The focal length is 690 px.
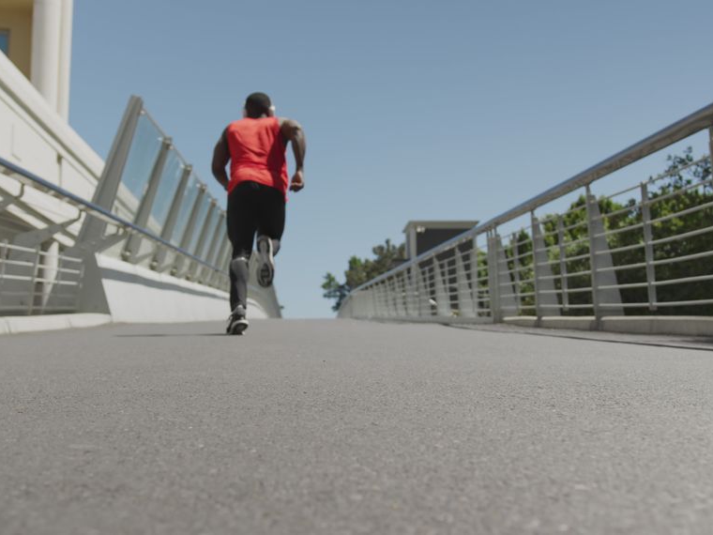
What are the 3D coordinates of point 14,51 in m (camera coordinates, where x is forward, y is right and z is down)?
(26.95, -13.73, -8.68)

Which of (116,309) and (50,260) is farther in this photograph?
(50,260)

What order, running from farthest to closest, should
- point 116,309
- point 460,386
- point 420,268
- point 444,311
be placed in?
point 420,268 → point 444,311 → point 116,309 → point 460,386

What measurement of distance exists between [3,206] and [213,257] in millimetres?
14689

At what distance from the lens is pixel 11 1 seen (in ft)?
85.8

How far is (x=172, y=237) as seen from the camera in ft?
47.7

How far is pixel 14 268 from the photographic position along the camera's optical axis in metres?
10.3

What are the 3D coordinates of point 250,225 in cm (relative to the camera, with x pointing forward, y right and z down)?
(605, -95, -37)

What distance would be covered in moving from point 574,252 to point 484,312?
3204 centimetres

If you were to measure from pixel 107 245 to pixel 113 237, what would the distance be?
0.15 m

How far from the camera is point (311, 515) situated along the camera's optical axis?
40.2 inches

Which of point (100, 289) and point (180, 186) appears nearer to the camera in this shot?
point (100, 289)

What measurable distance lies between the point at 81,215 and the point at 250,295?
1990 cm

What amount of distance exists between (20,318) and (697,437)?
20.8 ft

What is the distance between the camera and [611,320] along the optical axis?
644 centimetres

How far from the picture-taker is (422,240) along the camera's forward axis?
77.0 metres

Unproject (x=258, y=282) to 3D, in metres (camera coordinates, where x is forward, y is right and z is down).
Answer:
(6.42, -0.92, 0.15)

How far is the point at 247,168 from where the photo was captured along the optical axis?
5903 mm

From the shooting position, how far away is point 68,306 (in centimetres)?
920

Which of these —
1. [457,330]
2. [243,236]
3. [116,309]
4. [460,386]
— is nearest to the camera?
[460,386]

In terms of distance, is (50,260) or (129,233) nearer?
(129,233)

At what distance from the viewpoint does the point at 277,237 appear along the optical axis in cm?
625

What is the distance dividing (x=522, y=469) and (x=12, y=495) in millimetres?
900
